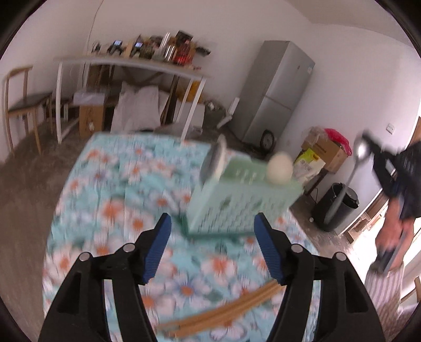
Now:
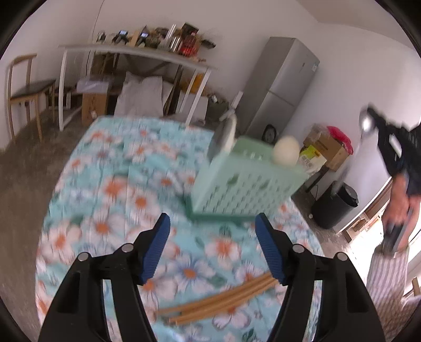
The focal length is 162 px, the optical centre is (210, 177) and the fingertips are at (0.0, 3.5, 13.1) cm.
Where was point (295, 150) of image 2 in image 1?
[289, 168]
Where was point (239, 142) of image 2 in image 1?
[232, 163]
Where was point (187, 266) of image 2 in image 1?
[184, 284]
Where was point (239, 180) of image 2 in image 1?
[231, 202]
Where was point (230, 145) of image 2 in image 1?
[221, 168]
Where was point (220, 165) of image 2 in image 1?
[212, 189]
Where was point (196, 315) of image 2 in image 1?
[194, 328]
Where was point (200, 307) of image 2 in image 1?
[198, 321]
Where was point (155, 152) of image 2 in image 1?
[150, 172]
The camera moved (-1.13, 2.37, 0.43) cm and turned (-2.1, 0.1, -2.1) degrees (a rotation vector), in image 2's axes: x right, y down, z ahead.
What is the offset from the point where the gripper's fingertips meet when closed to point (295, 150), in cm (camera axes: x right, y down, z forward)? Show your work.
Same point in image 1: (289, 168)
Lens distortion: too large to triangulate
Depth by eye ≈ 23.1 cm
Right of the camera ≈ 13.6 cm
Down from the camera ≈ -4.3 cm
From the fingertips = (right, down, depth) - fingertips = (13.6, -4.3, 23.1) - (0.0, 3.5, 13.1) = (13.6, -7.8, 10.0) cm
Would the fingertips close on that exact spot? no
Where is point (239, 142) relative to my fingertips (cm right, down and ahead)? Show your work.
Same point in image 1: (232, 163)
Lens distortion: small
With the camera's turn undone = (232, 163) rotated by (2.1, -0.1, 2.1) degrees = (232, 158)
Parallax in y = 158 - 142 = 16 px
Pixels from centre = 158 - 177 = -19 px
Depth = (focal length * move down - pixels from centre * move ahead) / parallax = (162 * 2.37 - (-19) * 0.43) / 16 = (383.94 - (-8.17)) / 16 = 392.11 / 16 = 24.5 cm
Right of the camera ≈ 4.5 cm
Down from the camera ≈ -5.4 cm
From the fingertips = (right, down, depth) - fingertips = (4.5, -5.4, 24.5) - (0.0, 3.5, 13.1) = (4.5, -8.9, 11.4) cm
Would the fingertips close on that exact spot? no
